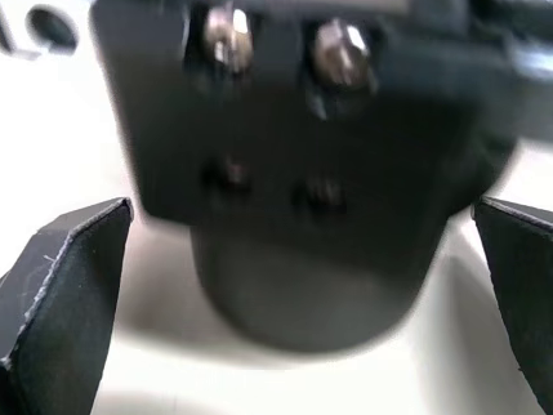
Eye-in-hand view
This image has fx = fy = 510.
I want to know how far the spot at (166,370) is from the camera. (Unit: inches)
3.5 in
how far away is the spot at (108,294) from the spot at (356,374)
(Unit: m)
0.046 m
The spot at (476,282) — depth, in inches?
4.1 in
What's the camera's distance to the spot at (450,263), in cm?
10.6 cm
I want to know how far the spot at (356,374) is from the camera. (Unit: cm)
9.1 cm
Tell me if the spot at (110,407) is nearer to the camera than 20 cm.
yep
